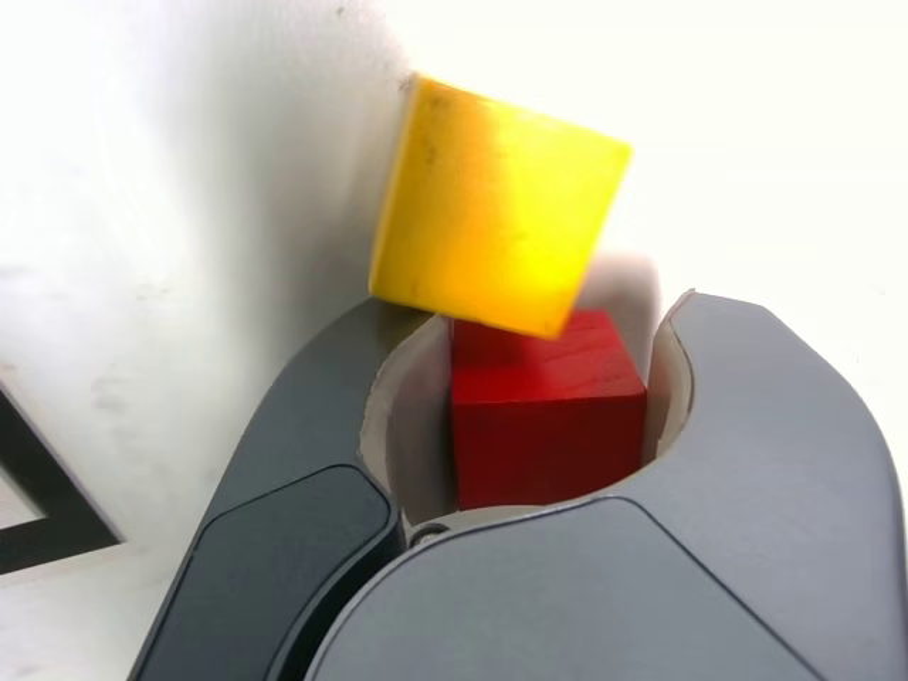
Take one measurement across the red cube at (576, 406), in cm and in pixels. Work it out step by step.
Physical size ≈ 3.8 cm
Edge pixels: (451, 414), (645, 403)
Size in pixels = √((645 - 451)² + (414 - 403)²) = 194 px
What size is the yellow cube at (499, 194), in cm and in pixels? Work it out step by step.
Physical size ≈ 4.0 cm
Edge pixels: (461, 318), (526, 110)
Size in pixels = √((526 - 461)² + (318 - 110)²) = 218 px
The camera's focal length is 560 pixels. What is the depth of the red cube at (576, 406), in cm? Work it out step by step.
Distance = focal length × physical size / size in pixels = 560 × 3.8 / 194 = 11.0 cm
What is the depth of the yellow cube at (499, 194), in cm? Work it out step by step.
Distance = focal length × physical size / size in pixels = 560 × 4.0 / 218 = 10.3 cm
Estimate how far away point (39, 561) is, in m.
0.185
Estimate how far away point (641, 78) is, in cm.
12.9
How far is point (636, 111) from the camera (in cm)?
13.3
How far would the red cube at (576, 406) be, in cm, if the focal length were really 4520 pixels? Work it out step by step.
Distance = focal length × physical size / size in pixels = 4520 × 3.8 / 194 = 88.5 cm
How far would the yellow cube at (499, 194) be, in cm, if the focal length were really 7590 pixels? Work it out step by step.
Distance = focal length × physical size / size in pixels = 7590 × 4.0 / 218 = 139.3 cm
